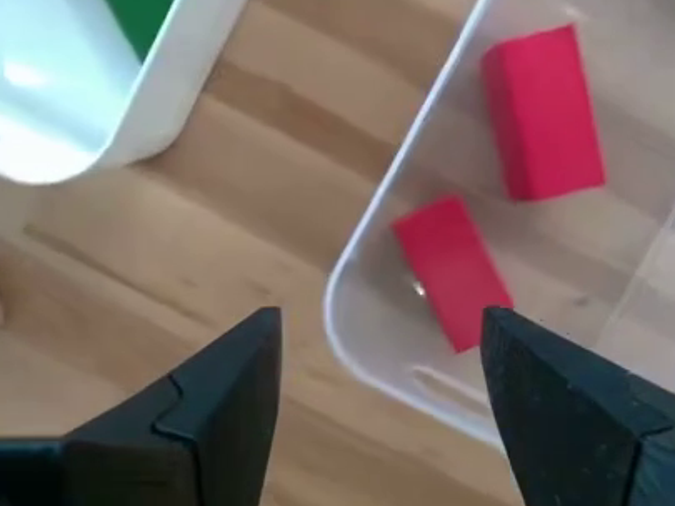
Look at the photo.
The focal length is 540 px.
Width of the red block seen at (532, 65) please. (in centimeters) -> 3.7 centimetres
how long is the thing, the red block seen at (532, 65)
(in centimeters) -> 6.0 centimetres
